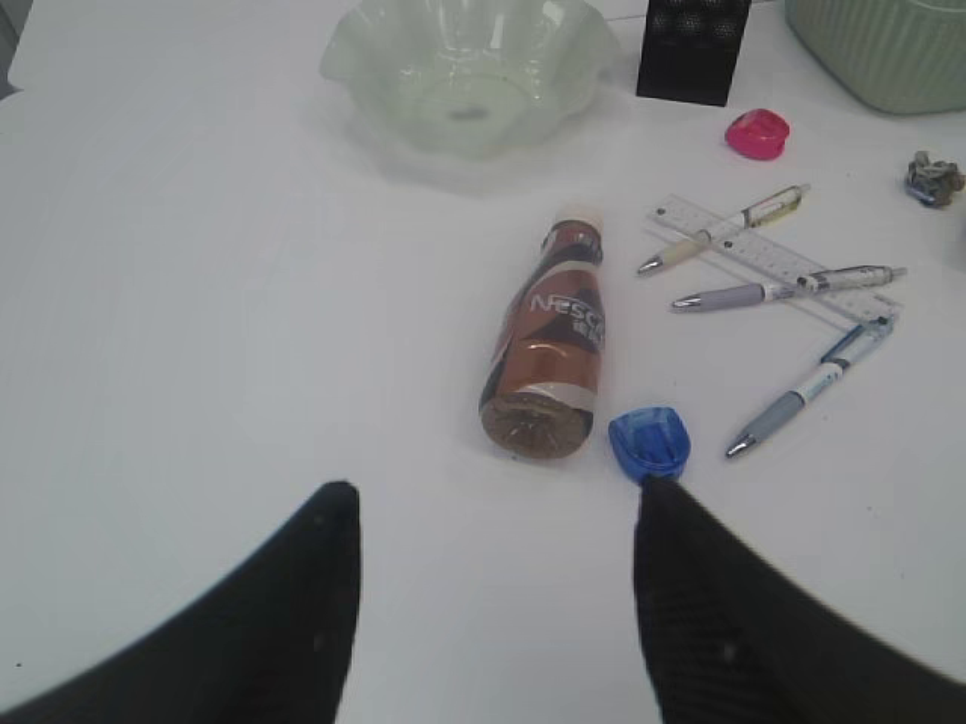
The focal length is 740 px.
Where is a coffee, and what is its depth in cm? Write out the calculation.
Location: (547, 340)
Edge pixels: (501, 331), (603, 345)
Size in pixels = sqrt((603 - 501)^2 + (345 - 331)^2) = 103 px
True size: about 5.4 cm
Depth = focal length * true size / size in pixels = 740 * 5.4 / 103 = 38.8 cm
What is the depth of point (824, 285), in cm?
46.0
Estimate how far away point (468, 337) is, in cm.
45.0
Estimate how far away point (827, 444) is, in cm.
39.9
